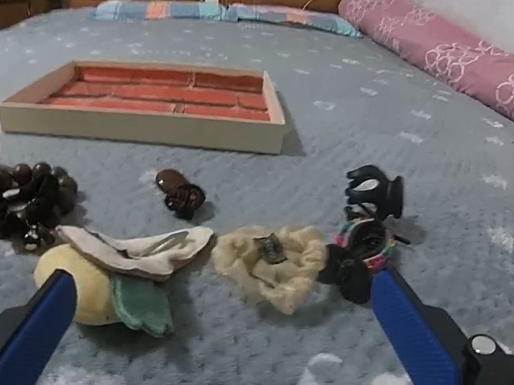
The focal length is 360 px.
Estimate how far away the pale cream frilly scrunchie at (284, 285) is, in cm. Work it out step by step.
Physical size ≈ 5.4 cm
Edges: (216, 270), (320, 270)
Size in pixels = 320 − 216 = 104 px
Depth = focal length × physical size / size in pixels = 360 × 5.4 / 104 = 18.7 cm
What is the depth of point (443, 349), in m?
0.06
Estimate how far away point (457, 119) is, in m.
0.55
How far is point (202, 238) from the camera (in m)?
0.23
